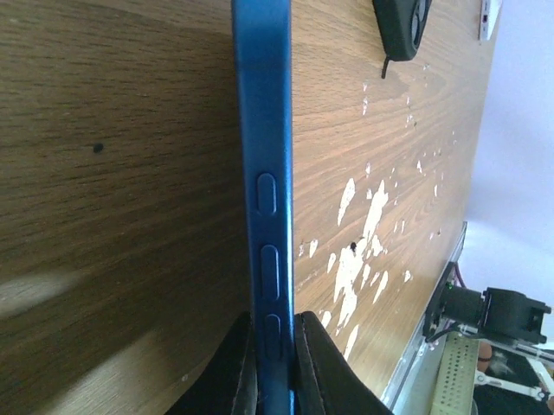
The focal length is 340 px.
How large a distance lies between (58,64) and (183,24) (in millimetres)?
33

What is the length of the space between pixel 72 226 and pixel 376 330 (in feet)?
0.948

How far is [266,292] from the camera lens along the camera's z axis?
66mm

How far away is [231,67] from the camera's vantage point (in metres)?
0.100

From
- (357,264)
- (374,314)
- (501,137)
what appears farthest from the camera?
(501,137)

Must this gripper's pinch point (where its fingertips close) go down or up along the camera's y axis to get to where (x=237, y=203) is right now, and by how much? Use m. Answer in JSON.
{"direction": "up", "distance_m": 0.037}

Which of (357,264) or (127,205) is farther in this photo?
(357,264)

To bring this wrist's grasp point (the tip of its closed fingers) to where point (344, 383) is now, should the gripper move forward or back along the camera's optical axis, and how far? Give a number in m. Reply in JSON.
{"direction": "back", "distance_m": 0.038}

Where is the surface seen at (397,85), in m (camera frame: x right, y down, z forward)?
(0.081, -0.084, 0.225)

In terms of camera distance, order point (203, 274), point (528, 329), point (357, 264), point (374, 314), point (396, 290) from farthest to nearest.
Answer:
point (528, 329)
point (396, 290)
point (374, 314)
point (357, 264)
point (203, 274)

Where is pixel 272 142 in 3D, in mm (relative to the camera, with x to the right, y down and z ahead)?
(-1, -11, 56)

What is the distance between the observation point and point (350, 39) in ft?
0.516

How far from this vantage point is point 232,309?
0.122 meters

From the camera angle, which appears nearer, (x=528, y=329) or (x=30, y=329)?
(x=30, y=329)

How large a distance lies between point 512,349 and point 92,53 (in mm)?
687

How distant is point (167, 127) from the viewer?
0.086m

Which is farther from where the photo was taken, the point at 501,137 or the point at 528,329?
the point at 501,137

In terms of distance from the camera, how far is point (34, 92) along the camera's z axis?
0.061m

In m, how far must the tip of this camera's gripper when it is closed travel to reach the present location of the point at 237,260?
0.033

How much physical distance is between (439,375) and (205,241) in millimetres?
1027

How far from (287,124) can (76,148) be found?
45 mm

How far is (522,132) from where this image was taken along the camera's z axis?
0.724 metres

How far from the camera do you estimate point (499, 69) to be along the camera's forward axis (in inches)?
27.98

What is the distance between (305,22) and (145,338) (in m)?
0.120

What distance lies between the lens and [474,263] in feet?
2.864

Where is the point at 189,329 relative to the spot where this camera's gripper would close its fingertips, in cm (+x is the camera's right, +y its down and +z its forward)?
(-2.8, 0.3, 1.1)

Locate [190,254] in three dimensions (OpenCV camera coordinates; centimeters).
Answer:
(-2.5, 1.3, 10.1)
